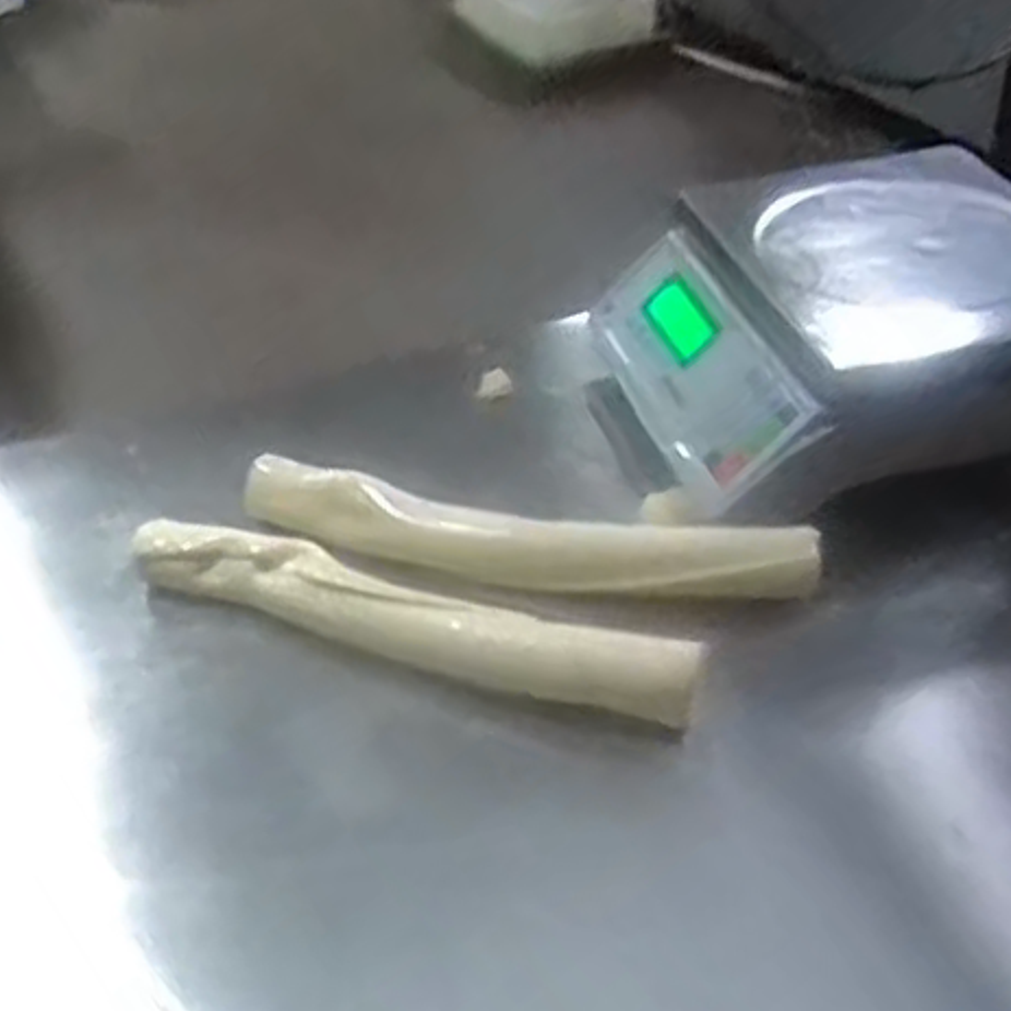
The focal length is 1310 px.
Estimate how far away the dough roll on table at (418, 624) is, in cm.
81.0
